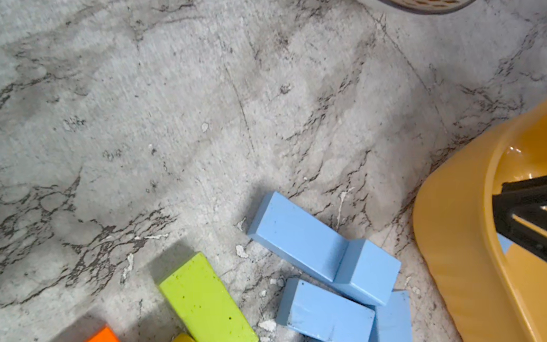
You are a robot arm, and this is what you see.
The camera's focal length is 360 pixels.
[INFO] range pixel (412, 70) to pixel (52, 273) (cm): 28
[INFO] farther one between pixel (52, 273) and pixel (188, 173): pixel (188, 173)
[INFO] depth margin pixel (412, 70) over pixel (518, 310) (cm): 8
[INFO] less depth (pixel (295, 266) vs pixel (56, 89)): pixel (56, 89)
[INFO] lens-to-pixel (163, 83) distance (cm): 21
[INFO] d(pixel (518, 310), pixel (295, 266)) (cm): 13
